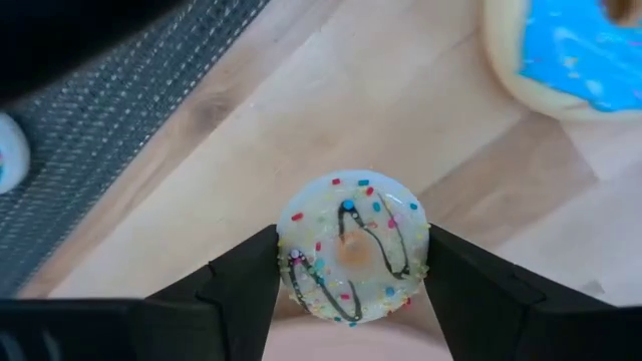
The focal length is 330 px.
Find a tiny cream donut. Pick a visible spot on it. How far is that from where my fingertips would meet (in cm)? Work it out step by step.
Where the fingertips would meet: at (353, 240), depth ≈ 11.0 cm
Tiny cream donut: at (353, 227), depth ≈ 9.2 cm
Forward = object depth − fingertip depth = 9.2 − 11.0 = -1.8 cm
Right of the fingertips ≈ -0.2 cm
Down from the fingertips ≈ -0.7 cm
Distance = √(forward² + right² + down²) = √((-1.8)² + (-0.2)² + (-0.7)²) = 1.9 cm
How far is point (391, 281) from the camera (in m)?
0.096
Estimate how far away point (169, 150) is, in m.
0.165
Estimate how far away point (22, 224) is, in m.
0.190
